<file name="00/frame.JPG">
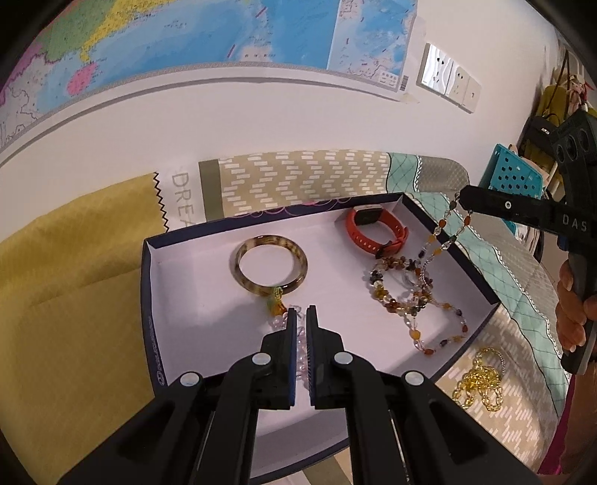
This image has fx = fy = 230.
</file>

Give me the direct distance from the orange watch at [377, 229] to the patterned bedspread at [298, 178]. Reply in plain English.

Looks like 119 mm.

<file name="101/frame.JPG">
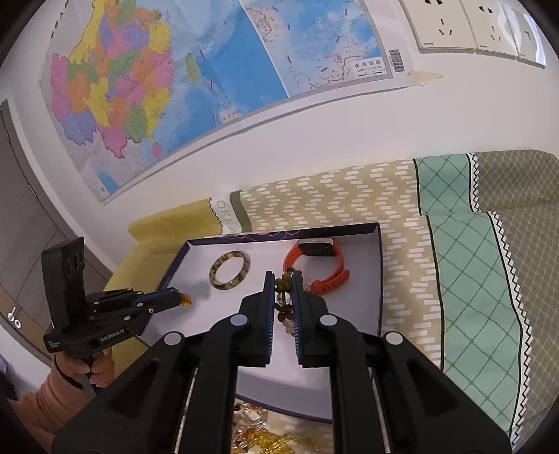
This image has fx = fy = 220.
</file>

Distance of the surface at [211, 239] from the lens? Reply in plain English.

Estimated at 315 mm.

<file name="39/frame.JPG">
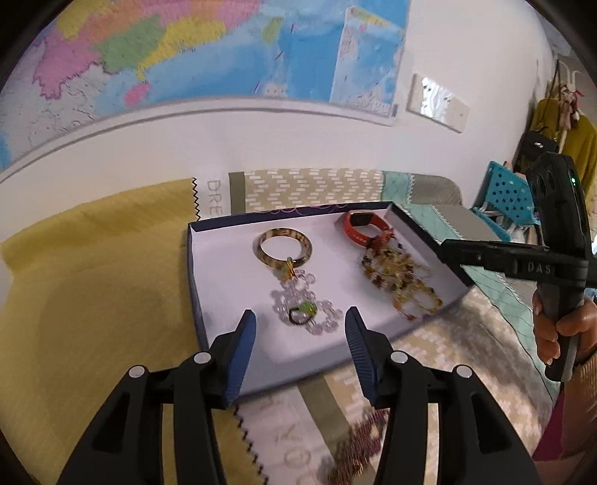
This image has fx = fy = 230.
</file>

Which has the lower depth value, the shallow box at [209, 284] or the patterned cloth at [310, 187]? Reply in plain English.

Closer: the shallow box

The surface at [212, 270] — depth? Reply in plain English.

Somewhere near 221 mm.

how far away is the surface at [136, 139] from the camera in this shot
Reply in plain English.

Looks like 214 mm.

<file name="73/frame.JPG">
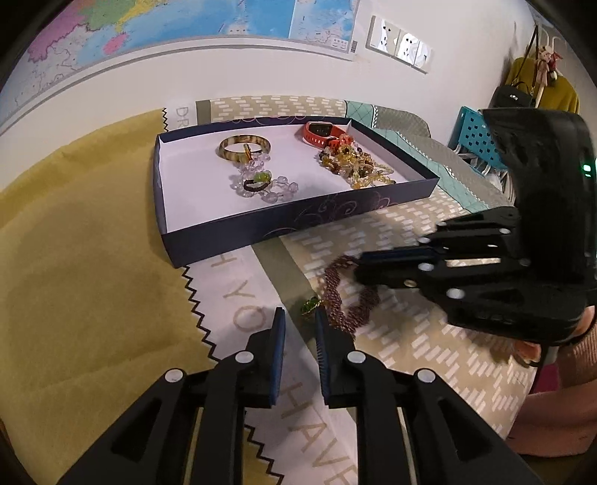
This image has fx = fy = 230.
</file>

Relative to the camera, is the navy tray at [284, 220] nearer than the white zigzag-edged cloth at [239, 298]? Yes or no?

No.

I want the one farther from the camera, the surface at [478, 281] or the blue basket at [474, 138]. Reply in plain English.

My answer is the blue basket at [474, 138].

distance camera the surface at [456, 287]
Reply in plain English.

Roughly 93 mm from the viewpoint.

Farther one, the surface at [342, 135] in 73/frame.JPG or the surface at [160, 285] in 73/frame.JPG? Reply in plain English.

That would be the surface at [342, 135] in 73/frame.JPG.

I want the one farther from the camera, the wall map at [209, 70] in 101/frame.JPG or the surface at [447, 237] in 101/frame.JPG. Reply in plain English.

The more distant is the wall map at [209, 70] in 101/frame.JPG.

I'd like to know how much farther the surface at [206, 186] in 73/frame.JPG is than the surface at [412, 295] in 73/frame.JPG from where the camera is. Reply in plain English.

40 mm.

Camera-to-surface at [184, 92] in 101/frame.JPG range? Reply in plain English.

I'd say 256 mm.

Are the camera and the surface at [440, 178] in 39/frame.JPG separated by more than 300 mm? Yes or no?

Yes.

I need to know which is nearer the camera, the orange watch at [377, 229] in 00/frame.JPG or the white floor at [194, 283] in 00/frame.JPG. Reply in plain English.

That would be the white floor.

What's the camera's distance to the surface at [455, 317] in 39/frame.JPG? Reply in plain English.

About 221 mm.

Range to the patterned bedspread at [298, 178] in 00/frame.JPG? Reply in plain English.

I'd say 285 mm.

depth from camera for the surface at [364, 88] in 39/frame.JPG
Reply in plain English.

Approximately 293 mm.

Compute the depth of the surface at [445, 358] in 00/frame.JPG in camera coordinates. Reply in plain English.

About 156 mm from the camera.

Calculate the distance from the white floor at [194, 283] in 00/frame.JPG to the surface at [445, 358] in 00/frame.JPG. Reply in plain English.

Roughly 223 mm in a straight line.

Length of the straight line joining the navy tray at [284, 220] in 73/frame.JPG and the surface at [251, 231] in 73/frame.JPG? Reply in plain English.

Best guess: 25 mm.

